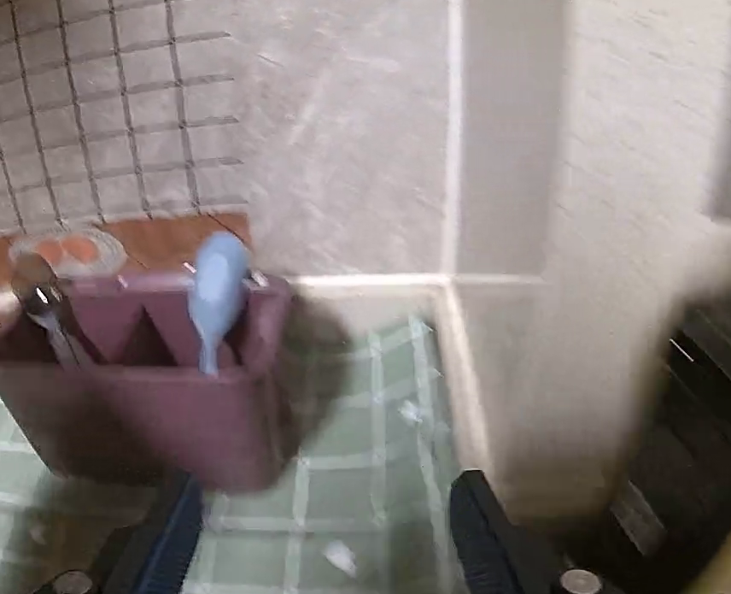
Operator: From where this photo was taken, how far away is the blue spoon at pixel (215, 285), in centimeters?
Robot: Around 29.9 cm.
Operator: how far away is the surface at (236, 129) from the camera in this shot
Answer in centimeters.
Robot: Maybe 34.3 cm.
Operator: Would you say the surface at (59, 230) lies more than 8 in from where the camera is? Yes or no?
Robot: yes
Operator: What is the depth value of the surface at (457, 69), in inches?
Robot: Roughly 12.6 in from the viewpoint.
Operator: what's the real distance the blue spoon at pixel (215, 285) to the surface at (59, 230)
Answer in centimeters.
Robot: roughly 18.7 cm
